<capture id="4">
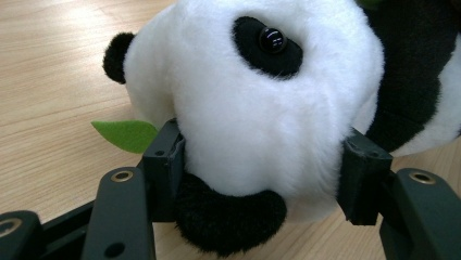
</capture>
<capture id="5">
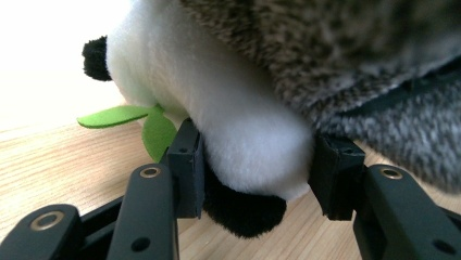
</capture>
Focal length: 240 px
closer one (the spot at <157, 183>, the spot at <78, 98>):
the spot at <157, 183>
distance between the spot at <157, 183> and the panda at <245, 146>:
3 centimeters
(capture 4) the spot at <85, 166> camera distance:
14 centimeters
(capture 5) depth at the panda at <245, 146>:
8 centimeters
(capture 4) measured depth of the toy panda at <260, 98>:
7 centimeters
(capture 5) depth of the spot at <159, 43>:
8 centimeters
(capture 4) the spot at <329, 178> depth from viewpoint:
7 centimeters
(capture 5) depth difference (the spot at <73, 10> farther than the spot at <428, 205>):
17 centimeters
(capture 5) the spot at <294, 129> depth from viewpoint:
8 centimeters
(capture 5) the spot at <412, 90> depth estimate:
6 centimeters
